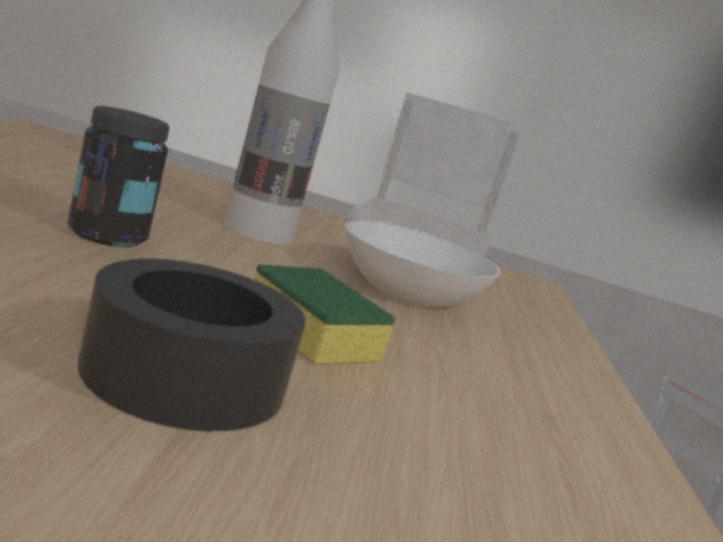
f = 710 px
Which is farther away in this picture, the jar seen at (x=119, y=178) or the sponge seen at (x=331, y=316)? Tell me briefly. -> The jar is further away.
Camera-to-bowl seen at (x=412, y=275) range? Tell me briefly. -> Its depth is about 61.3 cm.
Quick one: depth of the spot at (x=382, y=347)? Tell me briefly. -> The camera is 48.8 cm from the spot at (x=382, y=347).
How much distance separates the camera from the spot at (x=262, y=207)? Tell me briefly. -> 71.0 cm from the camera.
